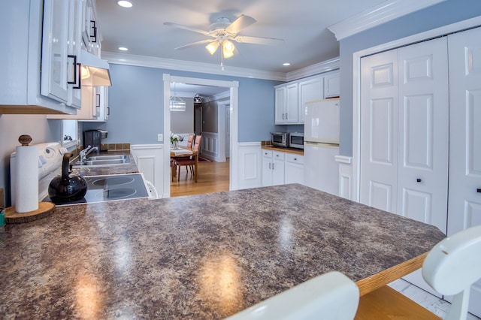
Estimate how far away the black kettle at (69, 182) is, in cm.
135.2
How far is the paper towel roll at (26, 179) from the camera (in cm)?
108.8
